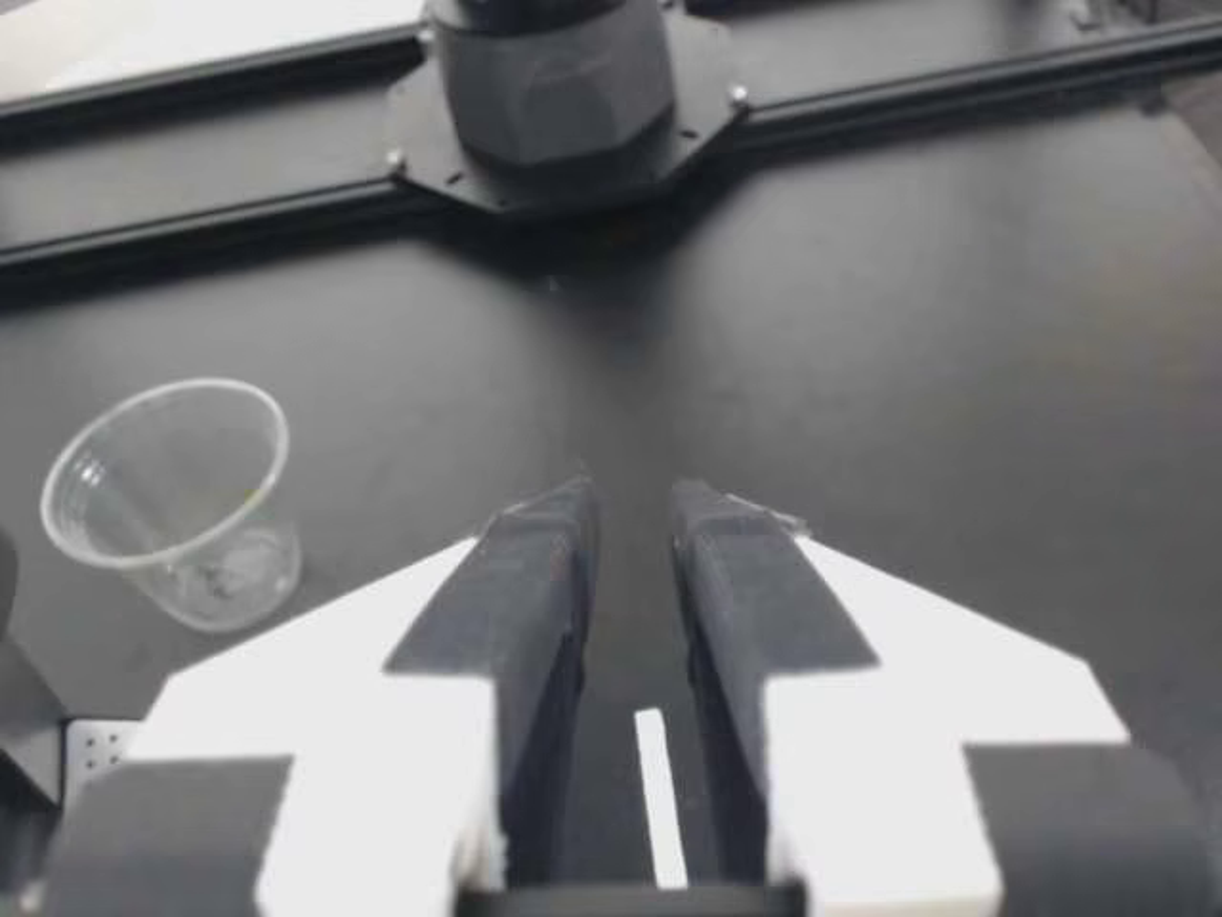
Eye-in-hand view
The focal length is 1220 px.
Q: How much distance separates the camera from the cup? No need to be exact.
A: 50 centimeters
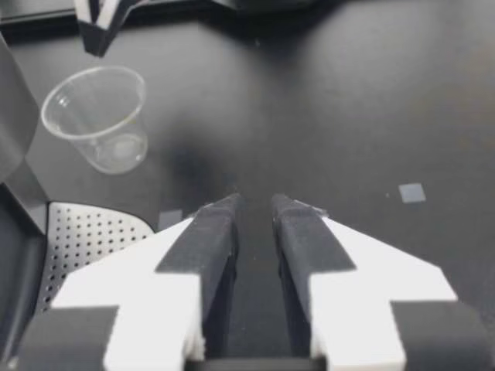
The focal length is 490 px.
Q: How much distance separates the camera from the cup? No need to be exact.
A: 48 centimeters
